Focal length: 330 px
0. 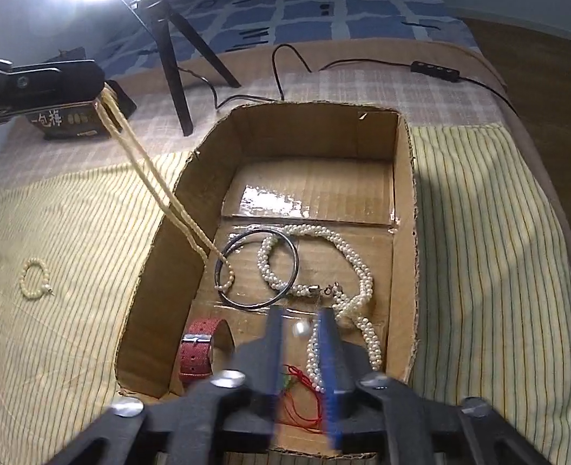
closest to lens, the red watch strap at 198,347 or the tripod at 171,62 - The red watch strap.
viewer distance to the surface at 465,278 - 23.1 cm.
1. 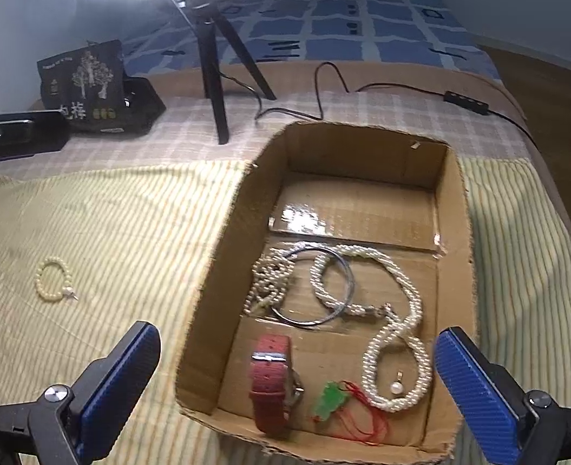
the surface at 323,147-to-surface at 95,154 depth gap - 11.7 cm.
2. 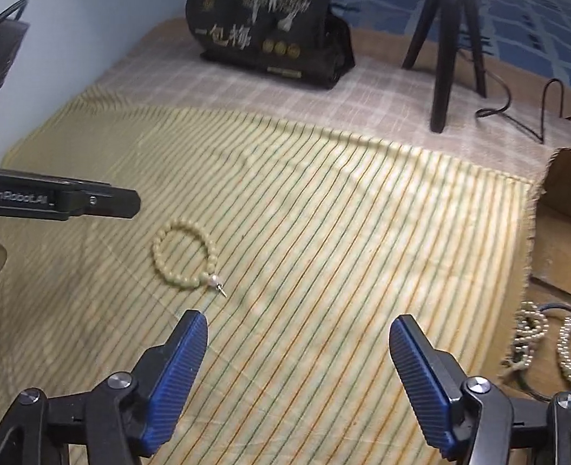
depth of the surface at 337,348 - 19.6 cm.
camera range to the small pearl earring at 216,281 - 23.2 cm.
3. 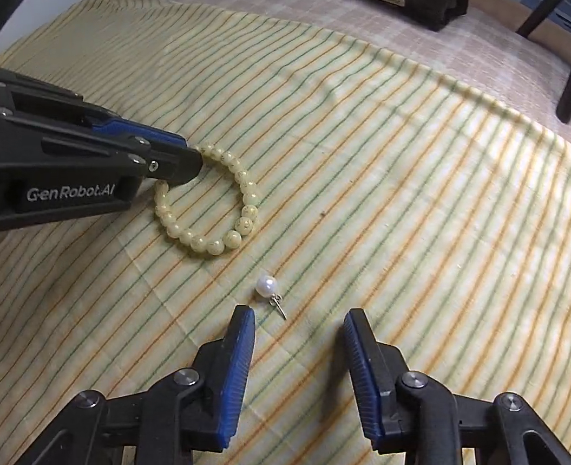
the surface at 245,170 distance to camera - 16.1 cm.
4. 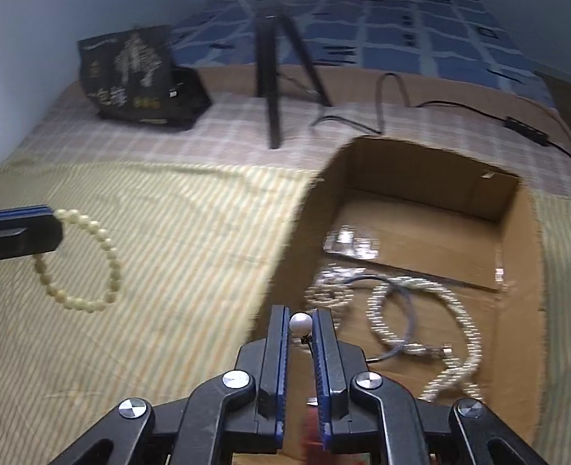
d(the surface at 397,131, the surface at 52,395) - 46.8 cm.
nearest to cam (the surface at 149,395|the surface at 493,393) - The surface at 493,393.
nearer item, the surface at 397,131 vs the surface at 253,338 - The surface at 253,338.
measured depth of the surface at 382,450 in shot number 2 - 15.7 cm.
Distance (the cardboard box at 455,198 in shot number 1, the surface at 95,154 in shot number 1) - 47.1 cm.
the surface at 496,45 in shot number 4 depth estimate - 61.3 cm.
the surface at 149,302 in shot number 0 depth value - 21.8 cm.
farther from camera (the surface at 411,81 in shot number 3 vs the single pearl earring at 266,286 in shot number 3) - The surface at 411,81 in shot number 3.
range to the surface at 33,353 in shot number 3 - 12.7 cm.
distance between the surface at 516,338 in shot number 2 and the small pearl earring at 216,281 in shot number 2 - 21.1 cm.
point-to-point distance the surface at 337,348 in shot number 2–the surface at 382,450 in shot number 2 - 7.1 cm.
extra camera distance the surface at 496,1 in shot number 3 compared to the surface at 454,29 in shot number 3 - 3.8 cm.
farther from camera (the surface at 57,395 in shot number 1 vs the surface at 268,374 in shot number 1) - The surface at 268,374 in shot number 1.
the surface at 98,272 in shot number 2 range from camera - 25.4 cm.
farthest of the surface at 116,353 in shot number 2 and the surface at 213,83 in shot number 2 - The surface at 213,83 in shot number 2.
